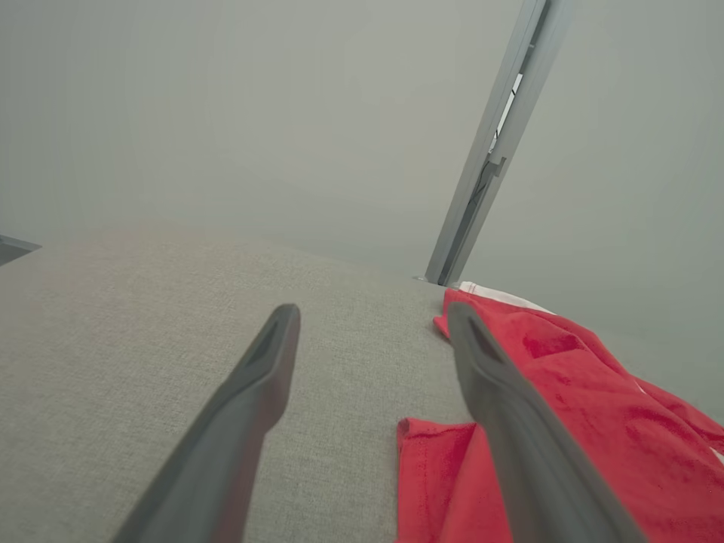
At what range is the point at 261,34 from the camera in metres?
0.574

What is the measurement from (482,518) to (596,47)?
27.00 inches

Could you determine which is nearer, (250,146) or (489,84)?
(489,84)

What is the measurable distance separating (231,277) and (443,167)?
442 mm

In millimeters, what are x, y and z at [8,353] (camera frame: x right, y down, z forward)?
(-224, 52, 238)

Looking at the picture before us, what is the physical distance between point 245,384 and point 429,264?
690 mm

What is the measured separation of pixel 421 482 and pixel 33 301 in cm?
30.6

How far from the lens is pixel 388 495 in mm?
204

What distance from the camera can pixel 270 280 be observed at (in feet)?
1.231

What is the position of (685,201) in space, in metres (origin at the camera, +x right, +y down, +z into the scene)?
(0.588, -0.127, 0.640)

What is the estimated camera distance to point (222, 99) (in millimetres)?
635

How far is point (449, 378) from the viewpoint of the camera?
0.965ft

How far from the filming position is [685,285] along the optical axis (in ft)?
2.322

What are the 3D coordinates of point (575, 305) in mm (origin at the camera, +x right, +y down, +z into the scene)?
(443, 71, 761)

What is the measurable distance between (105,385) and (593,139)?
74.0 cm

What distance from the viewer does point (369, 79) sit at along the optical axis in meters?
0.601

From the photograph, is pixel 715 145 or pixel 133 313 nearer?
pixel 133 313

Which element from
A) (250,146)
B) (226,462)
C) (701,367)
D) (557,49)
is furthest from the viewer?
(250,146)

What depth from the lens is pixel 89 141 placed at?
27.69 inches

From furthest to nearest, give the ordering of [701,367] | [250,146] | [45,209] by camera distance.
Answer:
[45,209]
[250,146]
[701,367]

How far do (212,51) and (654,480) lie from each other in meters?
0.734

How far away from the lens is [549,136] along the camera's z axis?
2.060ft

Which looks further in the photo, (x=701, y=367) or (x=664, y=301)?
(x=664, y=301)
